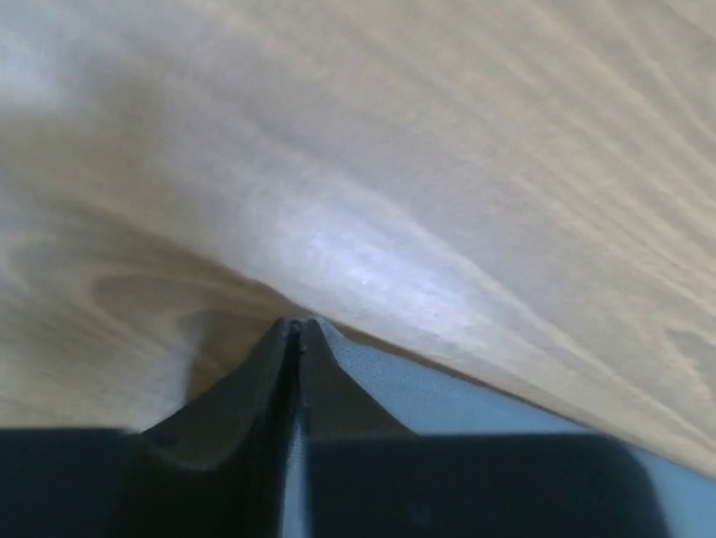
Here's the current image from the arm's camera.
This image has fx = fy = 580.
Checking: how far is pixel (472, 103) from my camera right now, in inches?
About 7.4 inches
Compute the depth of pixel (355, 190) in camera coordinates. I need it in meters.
About 0.178 meters
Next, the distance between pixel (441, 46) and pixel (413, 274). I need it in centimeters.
About 7.3 centimeters
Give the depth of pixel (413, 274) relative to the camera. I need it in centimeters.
About 19.4 centimeters
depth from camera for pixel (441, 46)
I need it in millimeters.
About 179 millimeters
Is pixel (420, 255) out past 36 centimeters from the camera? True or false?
False
